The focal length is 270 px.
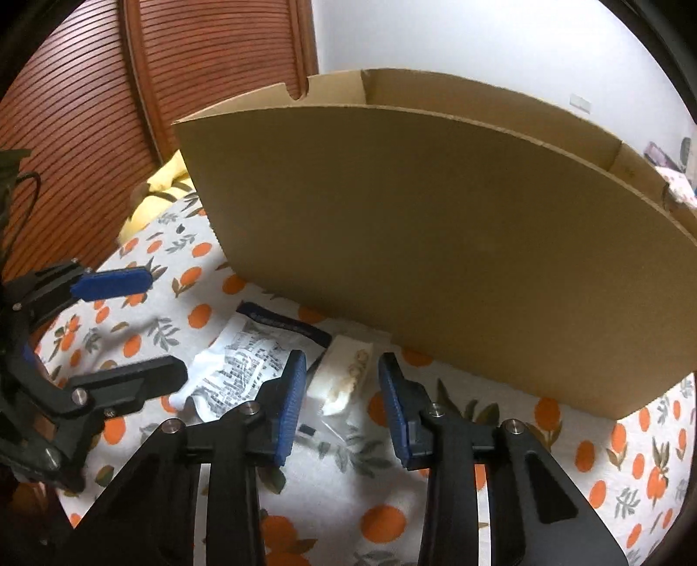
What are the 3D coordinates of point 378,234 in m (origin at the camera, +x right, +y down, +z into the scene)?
(0.013, -0.019, 0.092)

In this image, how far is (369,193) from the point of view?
8.1 cm

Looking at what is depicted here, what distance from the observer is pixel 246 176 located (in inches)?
4.03

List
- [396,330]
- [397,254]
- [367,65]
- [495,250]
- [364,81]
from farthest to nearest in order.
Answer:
[367,65] → [364,81] → [396,330] → [397,254] → [495,250]

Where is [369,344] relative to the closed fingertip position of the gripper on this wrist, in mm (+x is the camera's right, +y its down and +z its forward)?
(13, -8, 7)

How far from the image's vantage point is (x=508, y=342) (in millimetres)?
98

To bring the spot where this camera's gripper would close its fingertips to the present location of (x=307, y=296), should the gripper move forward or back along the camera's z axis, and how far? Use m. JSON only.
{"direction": "forward", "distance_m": 0.028}

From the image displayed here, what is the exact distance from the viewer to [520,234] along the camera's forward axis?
6.3cm

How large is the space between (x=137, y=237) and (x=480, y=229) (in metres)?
0.347

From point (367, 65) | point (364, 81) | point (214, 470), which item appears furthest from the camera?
point (367, 65)

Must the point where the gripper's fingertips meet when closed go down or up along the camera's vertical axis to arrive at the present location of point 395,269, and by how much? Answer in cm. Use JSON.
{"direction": "up", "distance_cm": 4.4}

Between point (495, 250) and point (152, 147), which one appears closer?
point (495, 250)

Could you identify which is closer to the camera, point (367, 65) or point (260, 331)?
point (260, 331)

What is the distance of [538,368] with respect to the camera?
9.9 cm

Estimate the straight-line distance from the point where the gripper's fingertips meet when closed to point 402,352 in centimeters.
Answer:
3.7

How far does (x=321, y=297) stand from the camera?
14.9 centimetres

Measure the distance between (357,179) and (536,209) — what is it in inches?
2.11

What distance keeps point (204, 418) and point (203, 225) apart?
0.679 feet

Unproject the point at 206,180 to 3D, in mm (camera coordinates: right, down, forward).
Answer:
(-71, -57, 120)

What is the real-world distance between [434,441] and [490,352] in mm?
63

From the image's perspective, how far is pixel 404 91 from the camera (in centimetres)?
22.6

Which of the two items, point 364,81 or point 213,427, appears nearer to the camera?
point 213,427

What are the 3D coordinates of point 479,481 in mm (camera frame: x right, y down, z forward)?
(68, 94, 93)

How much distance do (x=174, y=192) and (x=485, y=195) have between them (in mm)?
576

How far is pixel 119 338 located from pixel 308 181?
0.659ft

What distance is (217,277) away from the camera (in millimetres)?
197

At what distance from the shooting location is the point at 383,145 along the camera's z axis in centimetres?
6.5
